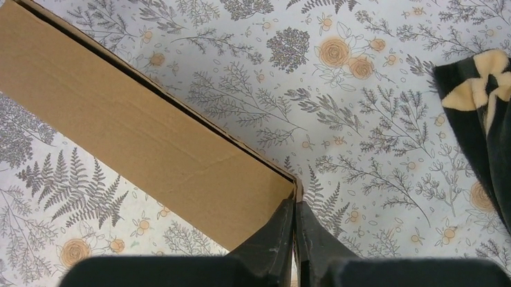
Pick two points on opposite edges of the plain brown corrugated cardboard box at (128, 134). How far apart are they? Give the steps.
Real size ≈ 6.3 cm
Endpoints: (108, 165), (160, 88)
Size in pixels = sqrt((160 - 108)^2 + (165 - 88)^2) = 93 px
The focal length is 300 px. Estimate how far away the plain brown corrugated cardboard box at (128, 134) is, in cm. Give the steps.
Distance from the camera = focal length * real size / size in pixels = 300 * 6.3 / 93 = 20.3 cm
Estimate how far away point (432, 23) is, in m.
0.388
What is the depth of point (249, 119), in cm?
38.9
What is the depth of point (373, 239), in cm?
36.7
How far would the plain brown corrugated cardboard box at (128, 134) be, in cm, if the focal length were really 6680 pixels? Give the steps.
Distance from the camera = focal length * real size / size in pixels = 6680 * 6.3 / 93 = 452.5 cm
